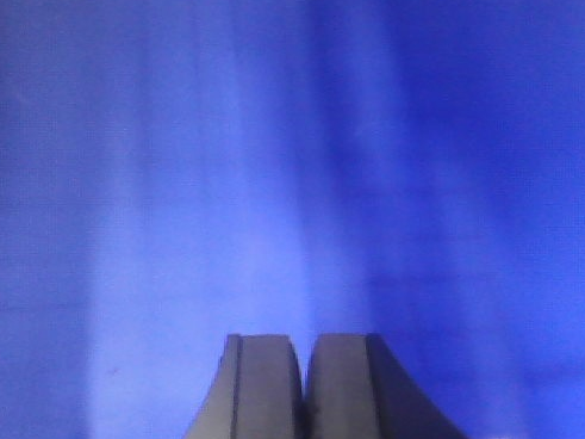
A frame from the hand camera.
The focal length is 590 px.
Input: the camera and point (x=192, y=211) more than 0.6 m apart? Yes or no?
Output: no
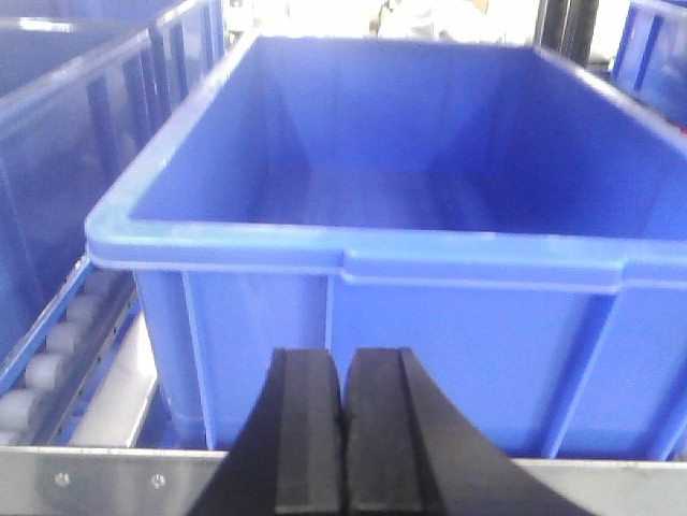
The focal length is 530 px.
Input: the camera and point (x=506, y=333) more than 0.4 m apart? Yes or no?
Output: no
